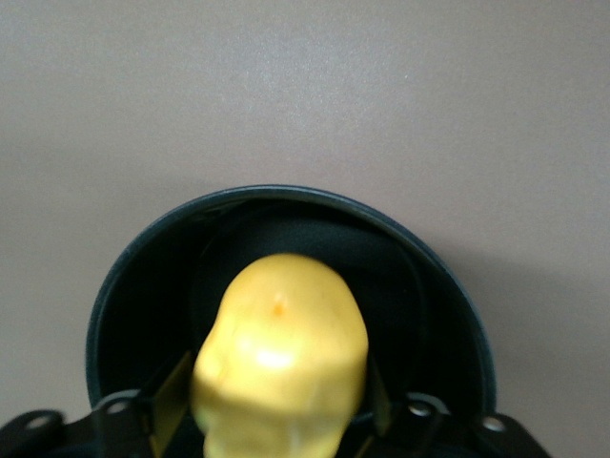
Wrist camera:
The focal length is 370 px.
Of point <182, 233> and point <71, 387>, the shallower in depth is point <182, 233>.
Between point <147, 376> and point <324, 238>, the lens is nearest to point <147, 376>.
The z-distance from the camera to point <54, 385> is 27 centimetres.
The picture puts point <274, 72> at a depth of 21 centimetres.
From the look of it, point <355, 189> is 22 centimetres from the camera.
